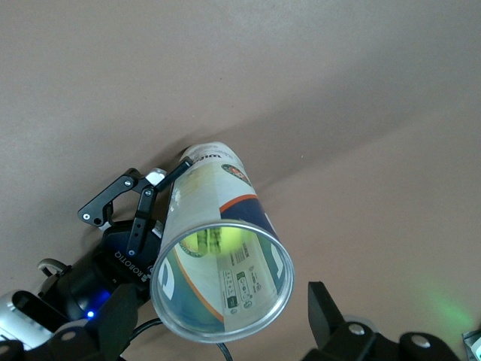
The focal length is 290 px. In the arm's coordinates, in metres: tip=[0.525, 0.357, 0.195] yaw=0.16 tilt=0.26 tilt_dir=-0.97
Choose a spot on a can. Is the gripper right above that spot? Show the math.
Can: pixel (222, 278)
Where the gripper would land: (217, 230)
Error right in the picture: about 0.002 m
Error up in the picture: about -0.021 m
Picture right, in the arm's axes = (cos(yaw), sin(yaw)) = (cos(0.16), sin(0.16)) = (0.987, 0.159)
Picture up, in the arm's axes = (-sin(yaw), cos(yaw)) = (-0.159, 0.987)
Move = error right * picture right + error up * picture up = 0.002 * (0.987, 0.159) + (-0.021) * (-0.159, 0.987) = (0.005, -0.020) m
Target = tip + move = (0.525, 0.357) + (0.005, -0.020) = (0.530, 0.337) m
Distance to move = sqrt(0.005^2 + (-0.020)^2) = 0.021 m
Lined up (within 0.02 m)? 0.021 >= 0.02, so no
